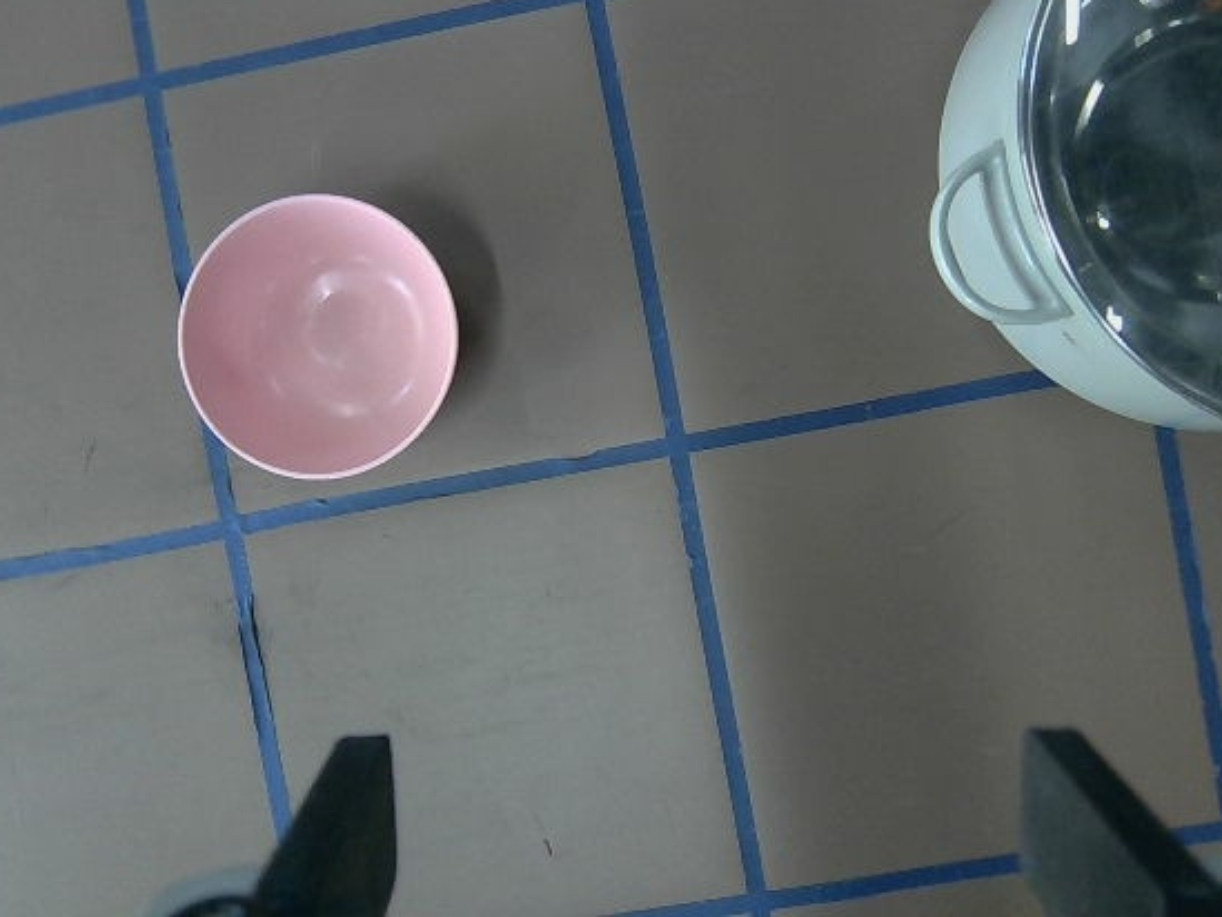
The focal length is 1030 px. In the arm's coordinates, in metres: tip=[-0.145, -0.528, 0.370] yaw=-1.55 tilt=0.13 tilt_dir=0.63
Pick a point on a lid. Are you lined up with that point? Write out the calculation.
Lid: pixel (1176, 161)
Going straight down, the gripper lands at: (700, 499)
Gap right in the image ≈ 0.219 m
Gap up in the image ≈ 0.160 m
Image right, in the arm's axes = (cos(yaw), sin(yaw)) = (cos(-1.55), sin(-1.55)) = (0.021, -1.000)
Image up, in the arm's axes = (-sin(yaw), cos(yaw)) = (1.000, 0.021)
Move = gap right × image right + gap up × image up = 0.219 × (0.021, -1.000) + 0.160 × (1.000, 0.021) = (0.165, -0.216) m
Goal = tip + move = (-0.145, -0.528) + (0.165, -0.216) = (0.020, -0.744) m
Length of the move = √(0.165² + (-0.216)²) = 0.272 m
Lined up (within 0.02 m)? 0.272 ≥ 0.02, so no
